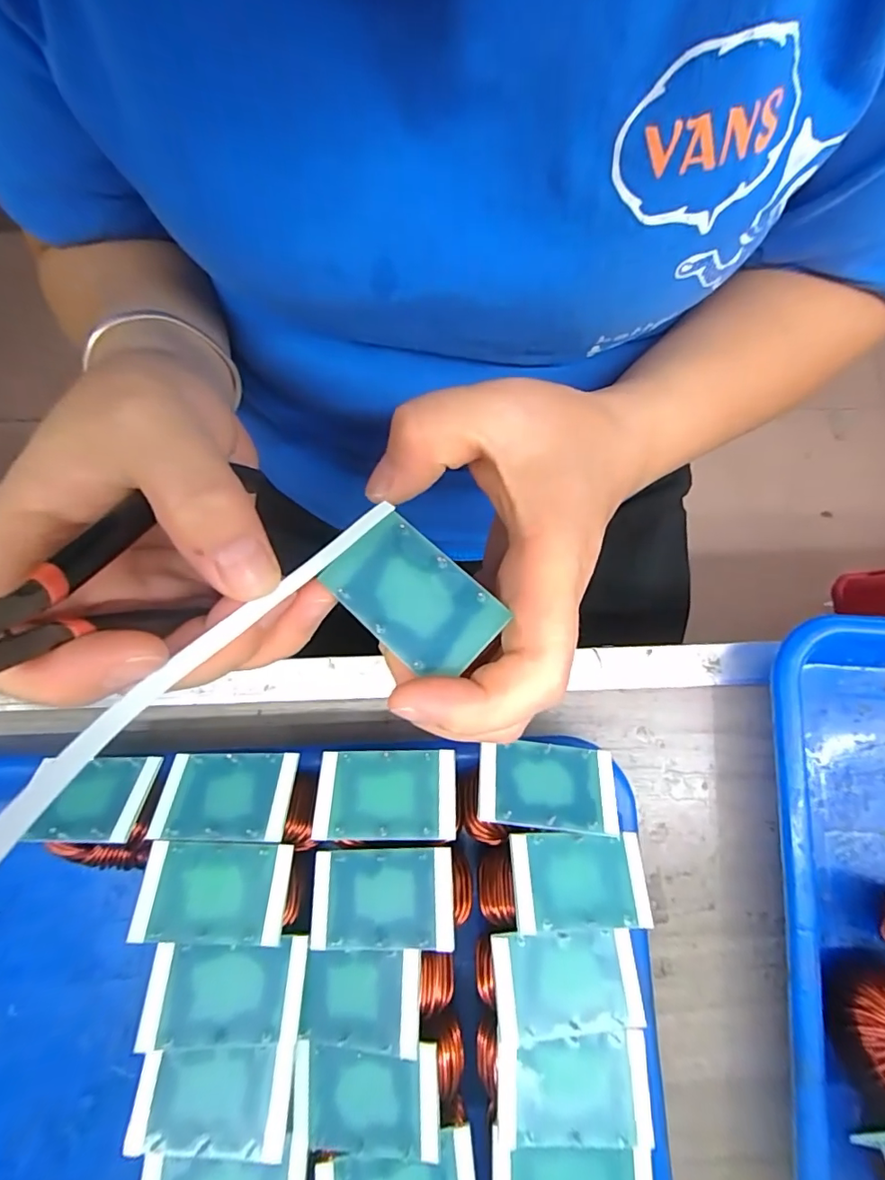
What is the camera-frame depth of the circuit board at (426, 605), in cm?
14.4
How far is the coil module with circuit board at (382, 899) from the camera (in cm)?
17.7
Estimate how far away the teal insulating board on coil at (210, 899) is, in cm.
17.7
